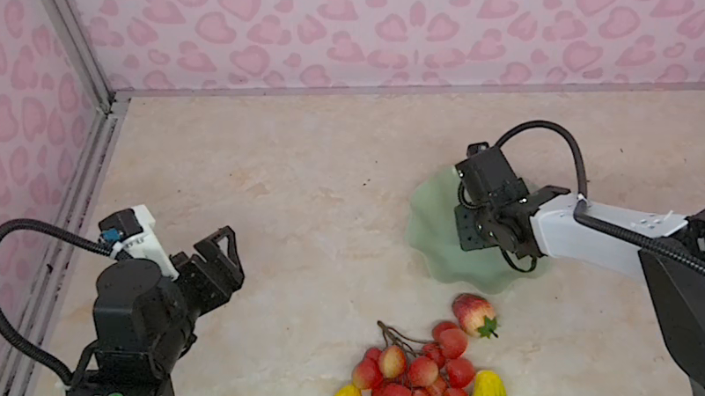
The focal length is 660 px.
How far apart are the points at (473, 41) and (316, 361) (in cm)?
62.3
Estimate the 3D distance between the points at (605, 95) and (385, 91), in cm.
41.3
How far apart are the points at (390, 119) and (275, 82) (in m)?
0.239
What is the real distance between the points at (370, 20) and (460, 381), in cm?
61.5
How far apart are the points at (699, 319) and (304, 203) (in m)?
0.674
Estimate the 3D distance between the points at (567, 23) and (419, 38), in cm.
26.2
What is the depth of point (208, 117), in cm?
120.5
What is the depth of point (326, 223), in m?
1.054
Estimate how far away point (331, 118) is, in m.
1.198
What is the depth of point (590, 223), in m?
0.659
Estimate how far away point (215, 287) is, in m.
0.702
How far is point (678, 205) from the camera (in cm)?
106.9
